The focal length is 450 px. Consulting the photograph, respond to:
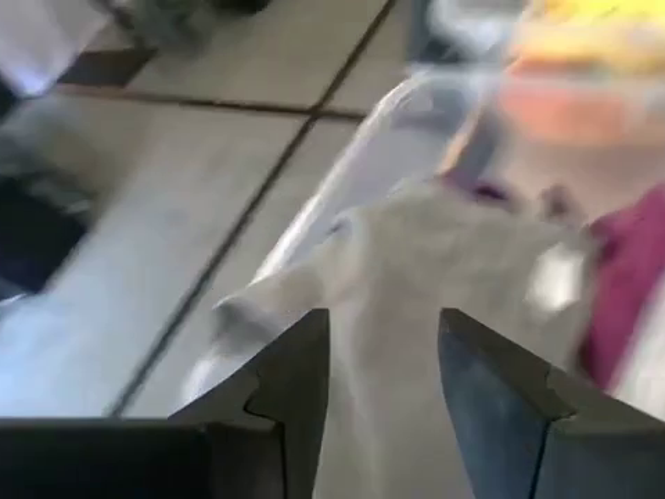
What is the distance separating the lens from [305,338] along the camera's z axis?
3.36 inches

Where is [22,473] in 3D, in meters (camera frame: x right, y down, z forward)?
(-0.024, 0.017, 0.035)

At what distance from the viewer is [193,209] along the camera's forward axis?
1726 mm

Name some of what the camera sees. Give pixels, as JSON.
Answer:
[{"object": "grey towel", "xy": [435, 264]}]

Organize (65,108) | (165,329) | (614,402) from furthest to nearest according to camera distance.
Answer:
(65,108)
(165,329)
(614,402)

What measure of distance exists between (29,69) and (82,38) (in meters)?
0.371

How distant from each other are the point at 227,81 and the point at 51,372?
1.405m

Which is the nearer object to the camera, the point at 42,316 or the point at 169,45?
the point at 42,316

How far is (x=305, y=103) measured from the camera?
1.714 meters

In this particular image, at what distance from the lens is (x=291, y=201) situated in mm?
1505

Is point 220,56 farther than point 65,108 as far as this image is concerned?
No

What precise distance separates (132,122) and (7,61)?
0.922 m

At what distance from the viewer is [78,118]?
272.1 centimetres

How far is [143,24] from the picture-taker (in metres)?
2.365

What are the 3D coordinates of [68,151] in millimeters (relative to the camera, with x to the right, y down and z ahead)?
(-1473, -546, 2546)

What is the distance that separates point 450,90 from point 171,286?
4.761 ft

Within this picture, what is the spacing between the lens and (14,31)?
2567mm

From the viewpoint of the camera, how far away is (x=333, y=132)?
1.585 m
